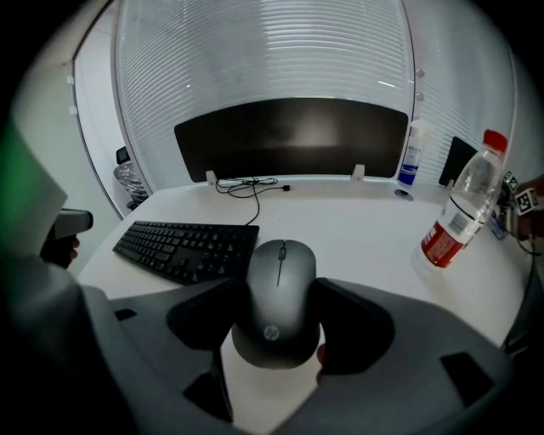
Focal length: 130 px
Give an estimate of the distance between the point at (206, 105) and the grey mouse @ (280, 264). I need it in inches.
about 21.0 in

How much further from the camera does the point at (206, 105) appear to be than the point at (390, 265) in inches?
about 6.6 in

I'd like the distance from the camera to the grey mouse @ (280, 264). I need it in inches.
about 3.9 in

depth from camera for the point at (304, 185)
I need it in inches.
about 15.3 in

Do you think the point at (303, 129) or the point at (359, 273) is closer to the camera?
the point at (359, 273)

